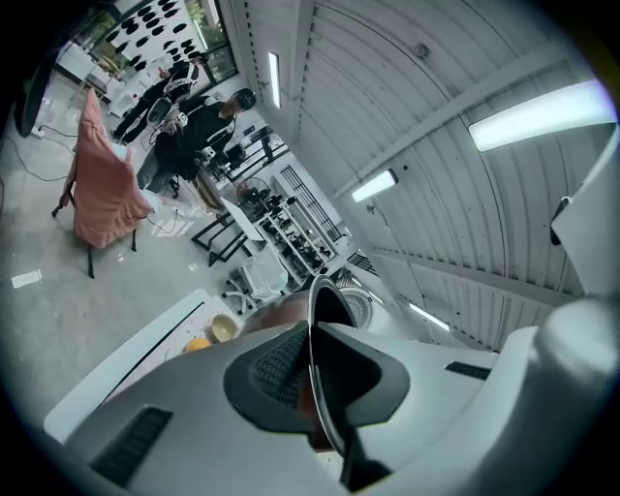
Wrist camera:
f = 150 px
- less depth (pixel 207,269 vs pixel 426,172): pixel 426,172
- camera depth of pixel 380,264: 4.24 m
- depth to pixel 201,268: 1.64 m
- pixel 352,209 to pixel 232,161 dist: 4.65 m
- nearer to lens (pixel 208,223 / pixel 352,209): pixel 208,223
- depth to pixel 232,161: 4.63 m
